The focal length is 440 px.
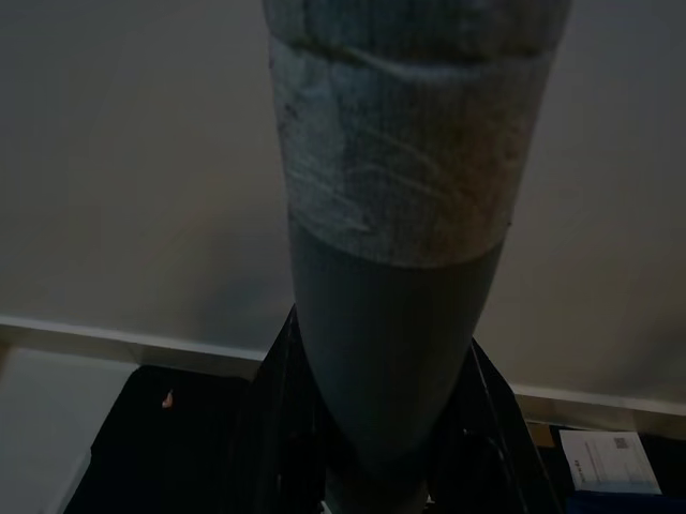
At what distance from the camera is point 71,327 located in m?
0.80

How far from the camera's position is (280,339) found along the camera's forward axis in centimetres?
7.5

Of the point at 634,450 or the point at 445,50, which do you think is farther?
the point at 634,450

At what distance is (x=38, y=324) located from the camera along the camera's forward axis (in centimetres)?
80.3

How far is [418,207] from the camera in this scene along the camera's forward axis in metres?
0.05

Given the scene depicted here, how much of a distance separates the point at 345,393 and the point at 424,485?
3.1cm

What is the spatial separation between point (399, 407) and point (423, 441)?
12mm

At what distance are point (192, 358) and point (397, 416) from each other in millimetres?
812

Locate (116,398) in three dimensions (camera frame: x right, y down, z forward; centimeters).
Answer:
(-41.6, 26.1, 78.3)

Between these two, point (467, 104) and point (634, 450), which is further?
point (634, 450)

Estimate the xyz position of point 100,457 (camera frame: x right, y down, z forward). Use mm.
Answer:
(-405, 334, 711)

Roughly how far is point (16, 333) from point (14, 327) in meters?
0.02

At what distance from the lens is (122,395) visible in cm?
78.8

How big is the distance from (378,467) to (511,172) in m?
0.05

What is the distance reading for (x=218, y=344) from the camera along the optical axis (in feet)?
2.56

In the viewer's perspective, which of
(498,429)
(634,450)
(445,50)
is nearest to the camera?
(445,50)

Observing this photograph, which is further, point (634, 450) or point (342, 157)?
point (634, 450)

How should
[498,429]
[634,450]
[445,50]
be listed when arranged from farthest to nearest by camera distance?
[634,450], [498,429], [445,50]

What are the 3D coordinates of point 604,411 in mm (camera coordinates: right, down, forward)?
(432, 265, 729)

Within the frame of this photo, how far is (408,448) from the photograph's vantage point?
6.8 cm

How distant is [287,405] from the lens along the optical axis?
0.06 m

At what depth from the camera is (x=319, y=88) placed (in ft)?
0.16
